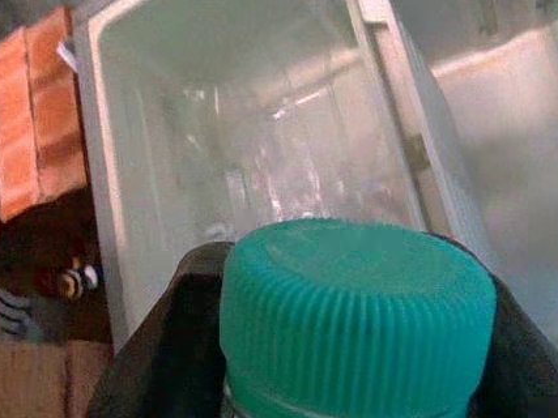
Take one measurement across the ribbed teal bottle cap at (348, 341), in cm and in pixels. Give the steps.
True size ≈ 3.1 cm
Edge pixels: (221, 329), (485, 354)
Size in pixels = √((485 − 221)² + (354 − 329)²) = 265 px
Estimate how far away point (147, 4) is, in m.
0.475
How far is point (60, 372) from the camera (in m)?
0.388
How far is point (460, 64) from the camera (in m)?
0.595
